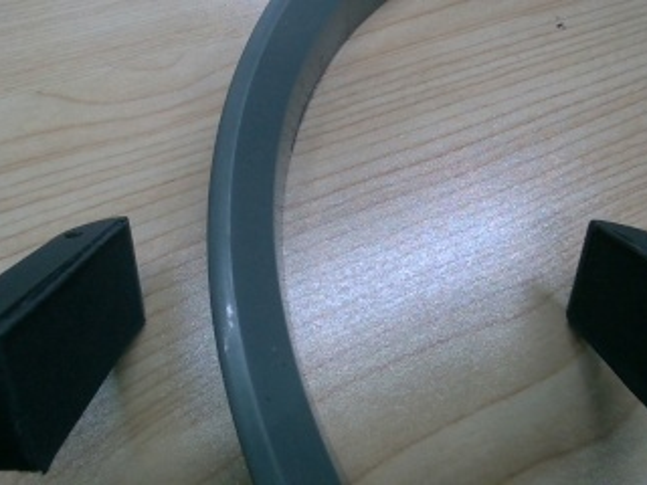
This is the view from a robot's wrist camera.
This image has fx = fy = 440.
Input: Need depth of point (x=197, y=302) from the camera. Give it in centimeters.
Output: Its depth is about 10 centimeters.
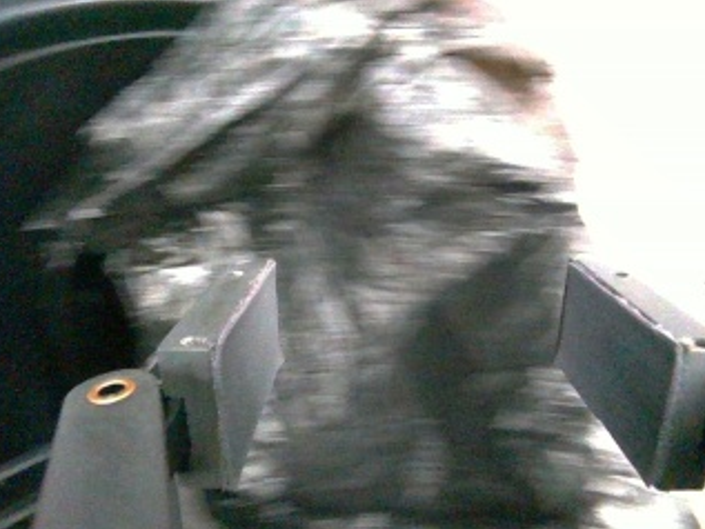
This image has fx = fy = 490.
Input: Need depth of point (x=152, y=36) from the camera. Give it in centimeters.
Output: Its depth is about 16 centimeters.
